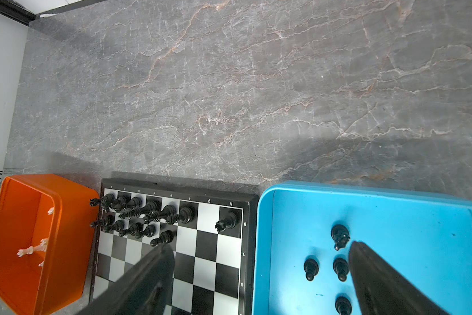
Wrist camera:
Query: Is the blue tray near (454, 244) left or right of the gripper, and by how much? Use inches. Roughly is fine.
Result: 7 inches to the right
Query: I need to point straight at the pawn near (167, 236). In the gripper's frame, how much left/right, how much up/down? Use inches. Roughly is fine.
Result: 5 inches to the left, then 5 inches down
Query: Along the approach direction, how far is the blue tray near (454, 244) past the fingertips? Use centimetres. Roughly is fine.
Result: 5 centimetres
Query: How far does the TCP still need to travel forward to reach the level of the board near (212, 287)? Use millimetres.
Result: 73 millimetres
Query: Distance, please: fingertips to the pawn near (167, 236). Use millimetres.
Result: 216 millimetres
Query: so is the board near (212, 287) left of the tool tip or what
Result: yes
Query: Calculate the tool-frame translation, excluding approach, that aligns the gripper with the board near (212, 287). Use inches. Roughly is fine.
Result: 2 inches to the left, then 6 inches down
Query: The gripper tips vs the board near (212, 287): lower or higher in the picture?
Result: higher
